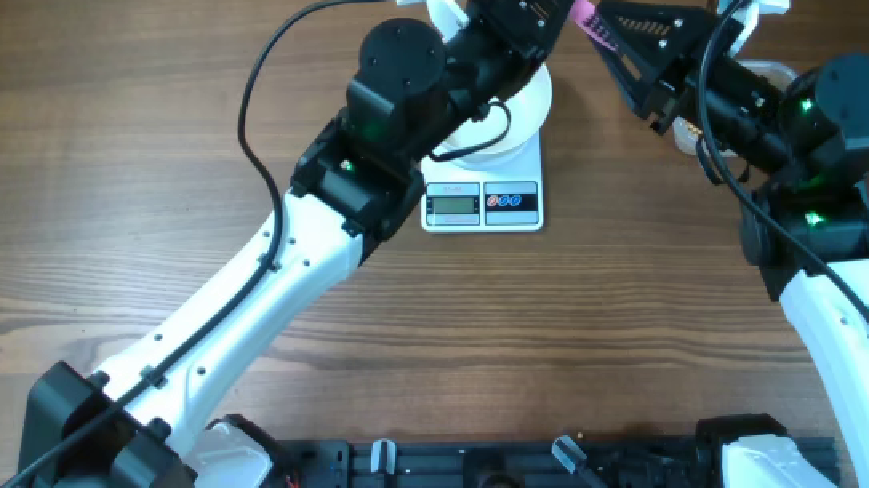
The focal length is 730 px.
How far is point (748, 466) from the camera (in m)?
0.63
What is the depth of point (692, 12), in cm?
55.3
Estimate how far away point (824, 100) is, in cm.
46.7
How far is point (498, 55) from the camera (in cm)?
54.7
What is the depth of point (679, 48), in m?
0.54
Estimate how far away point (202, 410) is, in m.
0.43
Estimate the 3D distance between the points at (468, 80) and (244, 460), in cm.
37.3
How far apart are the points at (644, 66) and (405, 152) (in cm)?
19.5
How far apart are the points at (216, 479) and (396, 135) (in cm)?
31.4
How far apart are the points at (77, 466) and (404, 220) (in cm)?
26.1
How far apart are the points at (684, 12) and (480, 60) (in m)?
0.16
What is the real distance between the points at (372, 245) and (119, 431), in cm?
20.5
